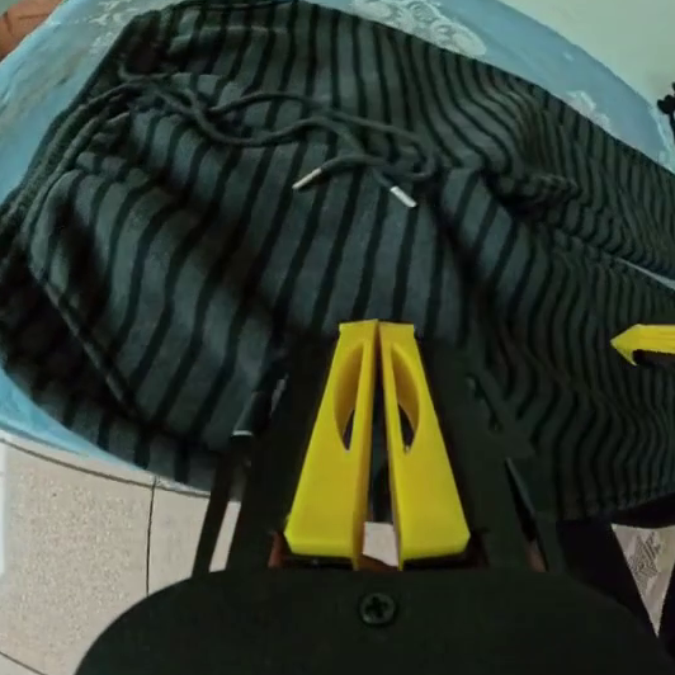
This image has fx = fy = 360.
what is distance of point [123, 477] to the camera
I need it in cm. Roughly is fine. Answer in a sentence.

Relative to the camera, point [123, 477] sits at a depth of 79 centimetres.

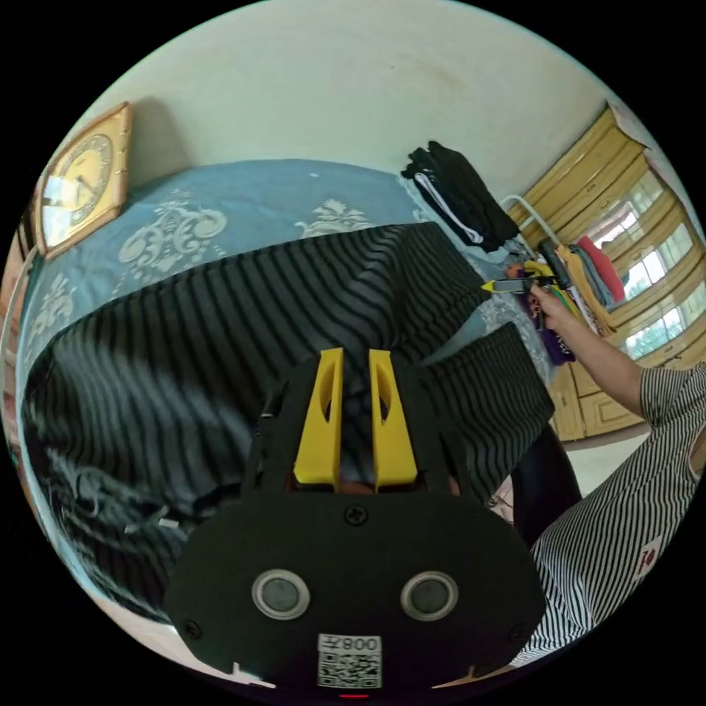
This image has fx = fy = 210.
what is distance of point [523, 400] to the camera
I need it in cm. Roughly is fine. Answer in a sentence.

Relative to the camera, point [523, 400] sits at a depth of 43 centimetres.

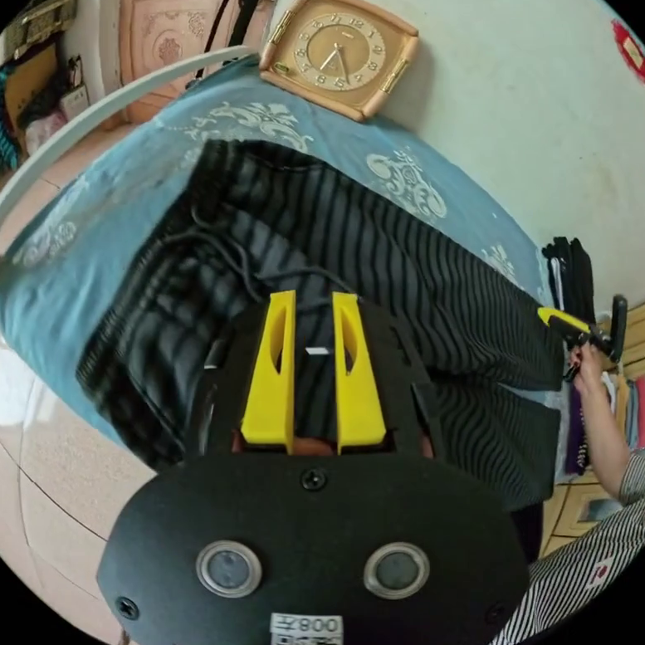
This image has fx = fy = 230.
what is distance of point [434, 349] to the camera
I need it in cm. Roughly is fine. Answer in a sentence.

Relative to the camera, point [434, 349] sits at a depth of 35 centimetres.

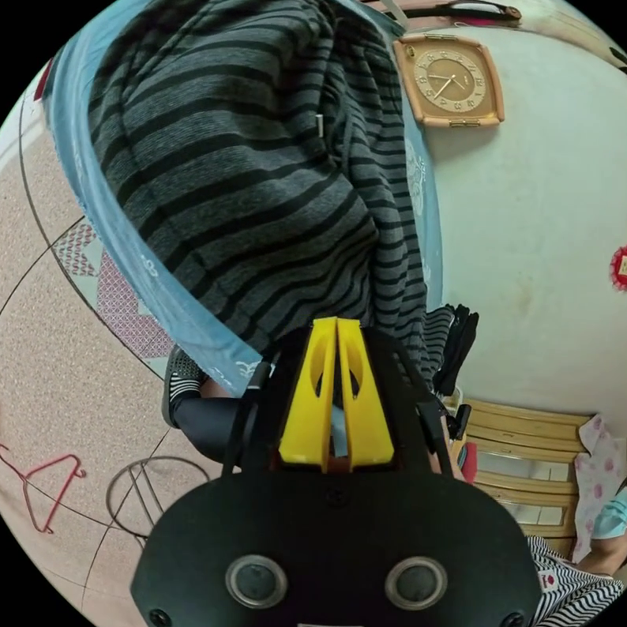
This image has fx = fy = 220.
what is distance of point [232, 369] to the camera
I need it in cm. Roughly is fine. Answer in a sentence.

Relative to the camera, point [232, 369] sits at a depth of 29 centimetres.

